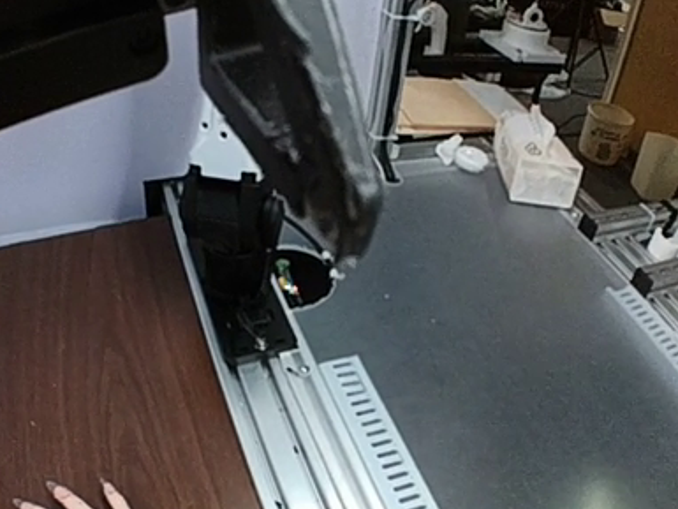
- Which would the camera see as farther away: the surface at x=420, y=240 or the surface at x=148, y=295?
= surface at x=420, y=240
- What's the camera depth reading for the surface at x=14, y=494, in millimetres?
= 392
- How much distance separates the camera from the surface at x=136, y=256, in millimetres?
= 628
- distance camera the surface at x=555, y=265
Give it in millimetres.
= 687
